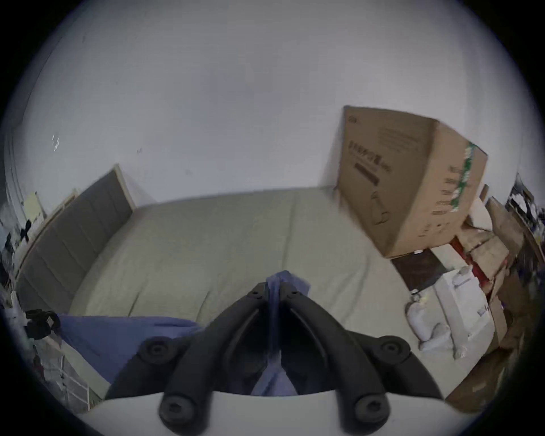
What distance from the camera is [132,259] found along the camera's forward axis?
0.547 m

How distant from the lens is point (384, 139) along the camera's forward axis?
45.8 centimetres

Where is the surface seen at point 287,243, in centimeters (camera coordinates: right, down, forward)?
(5.5, 9.6, 60.0)

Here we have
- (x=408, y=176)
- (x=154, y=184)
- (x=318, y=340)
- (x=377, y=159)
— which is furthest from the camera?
(x=154, y=184)

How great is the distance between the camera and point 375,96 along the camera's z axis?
62.6 cm

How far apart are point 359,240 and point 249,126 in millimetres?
766

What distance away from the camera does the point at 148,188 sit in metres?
0.921

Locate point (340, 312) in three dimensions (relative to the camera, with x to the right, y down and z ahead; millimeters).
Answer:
(189, 260, 373)

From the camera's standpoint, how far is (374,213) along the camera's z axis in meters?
0.582

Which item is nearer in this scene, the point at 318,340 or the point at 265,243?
the point at 318,340

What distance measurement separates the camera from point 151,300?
15.91 inches

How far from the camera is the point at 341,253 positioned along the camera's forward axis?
54.1cm

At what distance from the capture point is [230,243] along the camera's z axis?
24.30 inches

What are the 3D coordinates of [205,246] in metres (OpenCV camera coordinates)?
(-0.266, 0.114, 0.606)

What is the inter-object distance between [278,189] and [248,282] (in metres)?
0.622

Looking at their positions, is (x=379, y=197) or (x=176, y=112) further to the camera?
(x=176, y=112)

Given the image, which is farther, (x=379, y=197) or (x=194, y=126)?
(x=194, y=126)

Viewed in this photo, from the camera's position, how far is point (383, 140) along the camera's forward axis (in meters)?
0.460

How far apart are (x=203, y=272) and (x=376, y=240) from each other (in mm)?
673

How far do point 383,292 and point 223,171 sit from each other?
0.965 metres

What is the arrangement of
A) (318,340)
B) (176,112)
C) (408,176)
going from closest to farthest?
(318,340) → (408,176) → (176,112)

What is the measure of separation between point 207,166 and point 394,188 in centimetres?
93.3

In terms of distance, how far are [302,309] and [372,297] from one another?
471 millimetres
